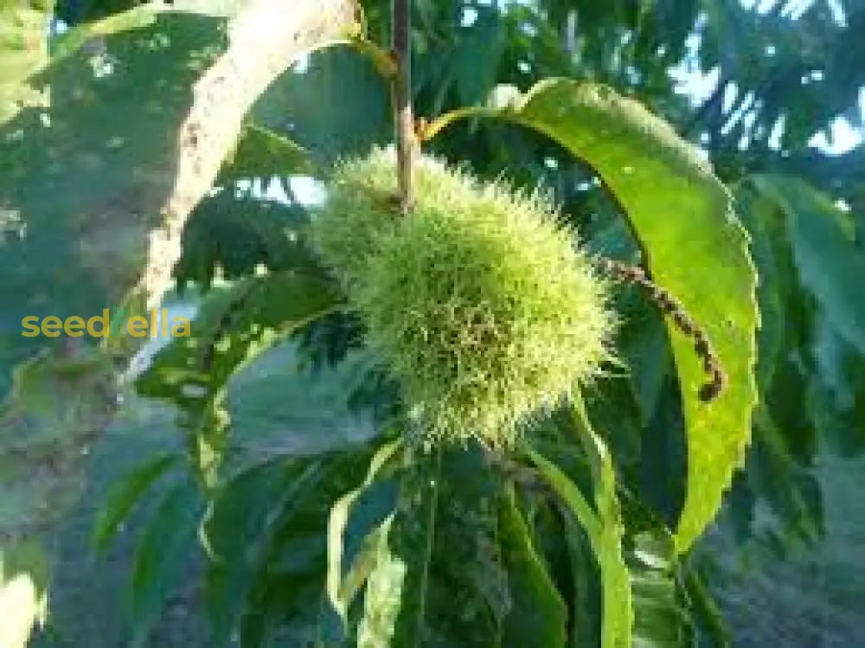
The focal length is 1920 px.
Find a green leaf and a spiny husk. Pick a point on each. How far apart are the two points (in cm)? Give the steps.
Green leaf: at (671, 259), depth ≈ 46.4 cm
Spiny husk: at (464, 293), depth ≈ 47.4 cm
Difference across the image ≈ 5.0 cm
Depth difference = 47.4 - 46.4 = 1.0 cm
Straight-line distance = √(difference across the image² + depth difference²) = √(5.0² + 1.0²) = 5.1 cm
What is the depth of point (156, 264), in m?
0.34
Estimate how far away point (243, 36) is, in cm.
37.7
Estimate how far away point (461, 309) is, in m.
0.47
